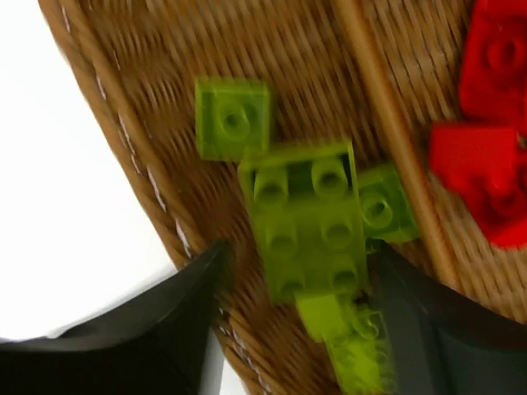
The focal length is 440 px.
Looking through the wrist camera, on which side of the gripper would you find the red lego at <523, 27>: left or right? Right
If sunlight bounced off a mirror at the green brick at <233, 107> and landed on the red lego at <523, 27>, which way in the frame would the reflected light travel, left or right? Right
